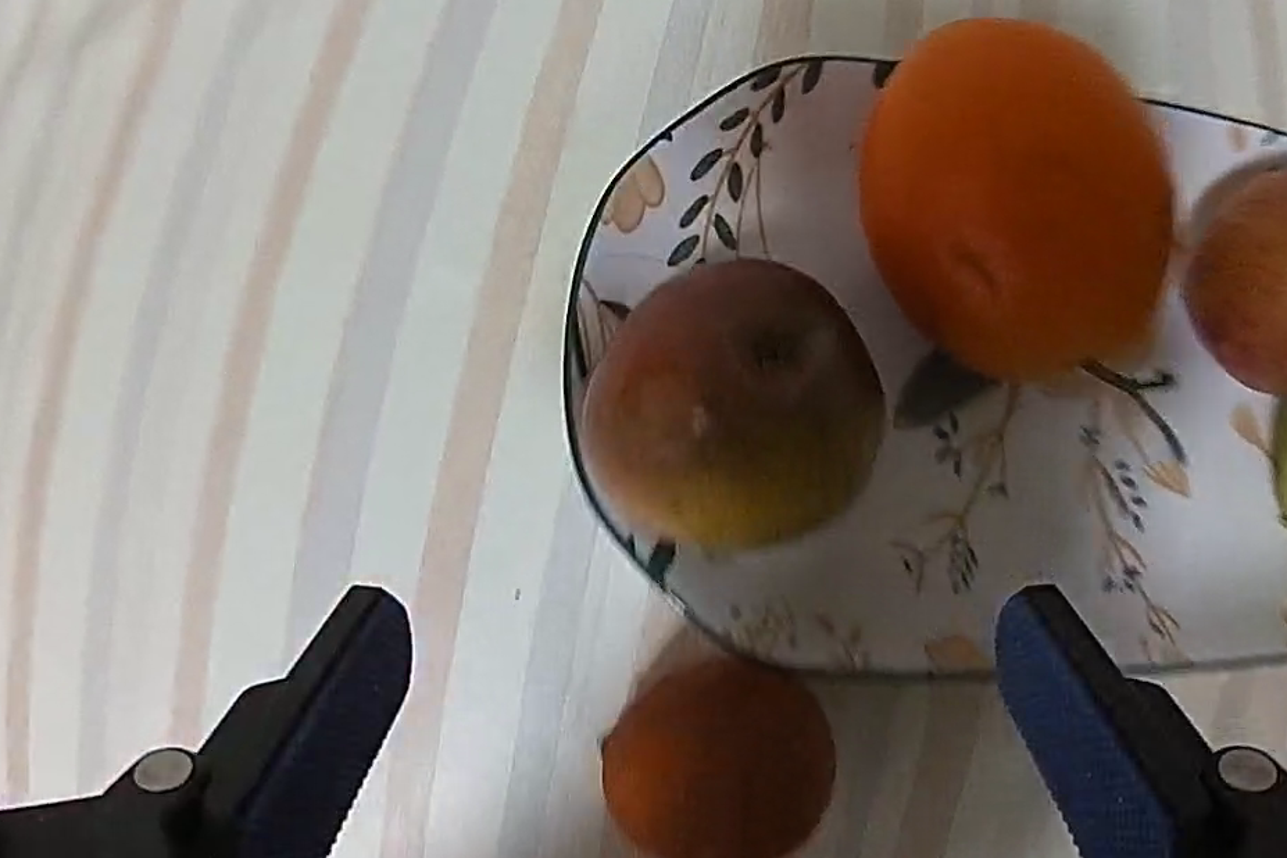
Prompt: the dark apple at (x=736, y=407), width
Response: I'd say 6.4 centimetres.

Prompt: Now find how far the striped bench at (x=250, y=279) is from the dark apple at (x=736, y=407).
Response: approx 17.1 centimetres

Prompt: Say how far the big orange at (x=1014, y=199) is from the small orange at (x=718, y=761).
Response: It's about 13.2 centimetres.

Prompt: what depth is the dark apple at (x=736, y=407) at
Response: I'd estimate 16.1 centimetres.

